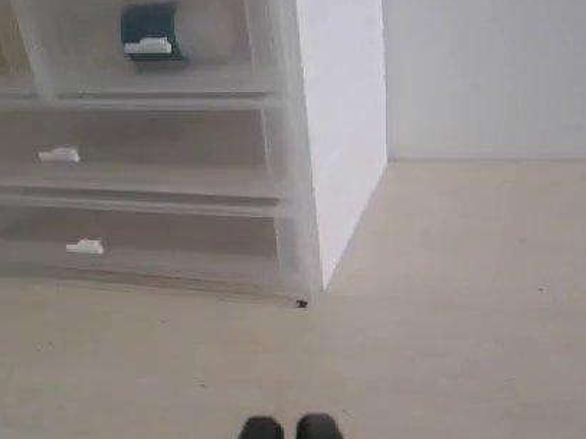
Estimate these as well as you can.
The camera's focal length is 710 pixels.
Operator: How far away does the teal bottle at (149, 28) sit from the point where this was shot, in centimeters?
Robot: The depth is 44.6 centimeters.
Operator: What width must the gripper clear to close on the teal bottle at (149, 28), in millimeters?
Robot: 36 millimeters wide.
